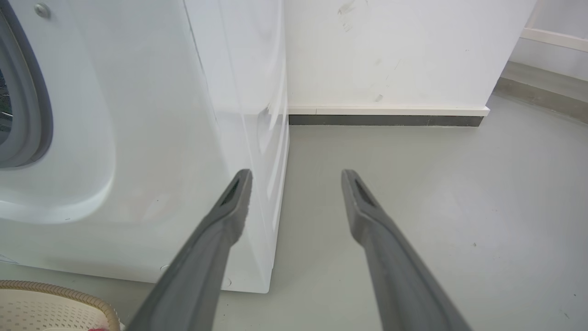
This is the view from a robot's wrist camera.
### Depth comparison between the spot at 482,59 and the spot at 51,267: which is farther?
Looks like the spot at 482,59.

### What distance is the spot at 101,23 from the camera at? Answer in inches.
4.7 inches or so.

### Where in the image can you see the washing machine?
138,138

